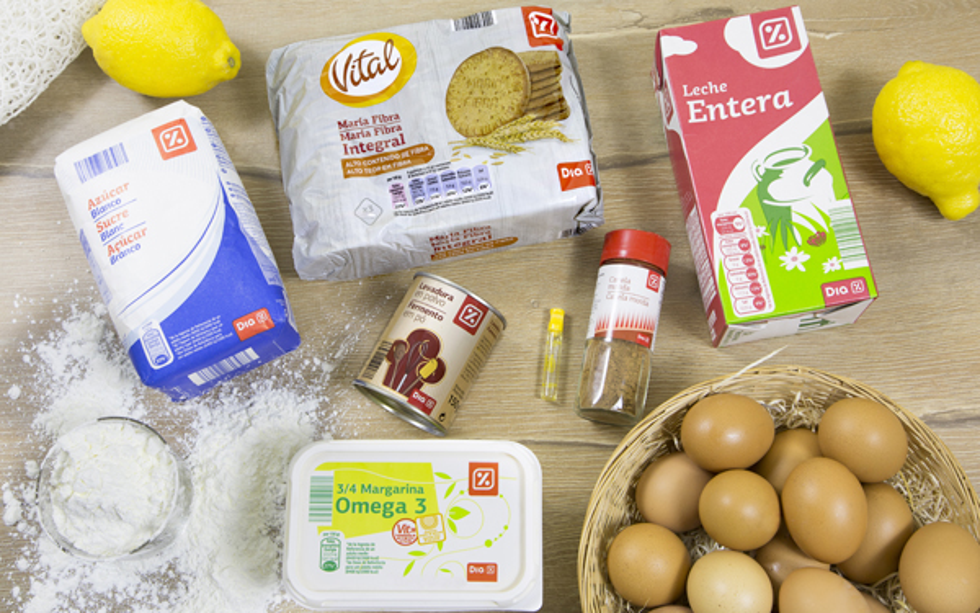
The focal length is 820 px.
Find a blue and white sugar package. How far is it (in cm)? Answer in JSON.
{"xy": [175, 252], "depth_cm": 48.3}
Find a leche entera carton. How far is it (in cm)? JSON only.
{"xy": [761, 177], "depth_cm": 48.8}
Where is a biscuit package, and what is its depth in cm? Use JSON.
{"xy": [433, 141], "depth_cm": 52.2}
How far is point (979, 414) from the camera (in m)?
0.53
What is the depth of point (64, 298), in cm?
55.0
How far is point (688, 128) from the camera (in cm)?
50.0
